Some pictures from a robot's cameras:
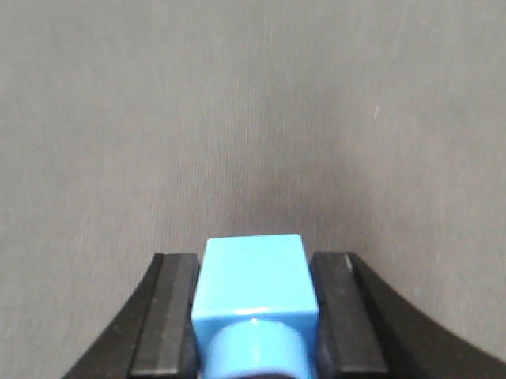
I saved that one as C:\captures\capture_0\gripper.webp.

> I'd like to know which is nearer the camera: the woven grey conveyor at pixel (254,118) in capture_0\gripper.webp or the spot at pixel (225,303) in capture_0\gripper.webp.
The spot at pixel (225,303) in capture_0\gripper.webp, it seems.
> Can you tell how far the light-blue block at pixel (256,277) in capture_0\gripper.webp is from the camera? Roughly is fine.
Depth: 9 centimetres.
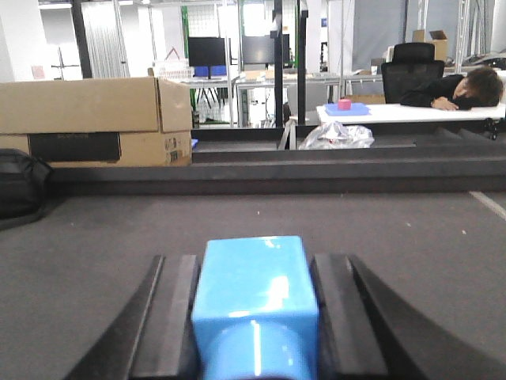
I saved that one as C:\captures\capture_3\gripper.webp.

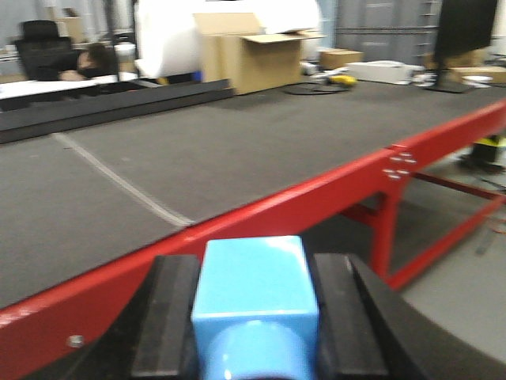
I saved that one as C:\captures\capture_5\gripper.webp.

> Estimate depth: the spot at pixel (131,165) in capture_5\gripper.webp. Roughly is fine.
Depth: 101 centimetres.
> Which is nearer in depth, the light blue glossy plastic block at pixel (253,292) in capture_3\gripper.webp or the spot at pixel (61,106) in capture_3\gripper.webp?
The light blue glossy plastic block at pixel (253,292) in capture_3\gripper.webp is nearer.
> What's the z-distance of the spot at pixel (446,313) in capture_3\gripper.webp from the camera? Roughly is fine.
It's about 54 centimetres away.
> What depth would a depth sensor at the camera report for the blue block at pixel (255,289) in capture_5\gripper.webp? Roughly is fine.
10 centimetres, roughly.
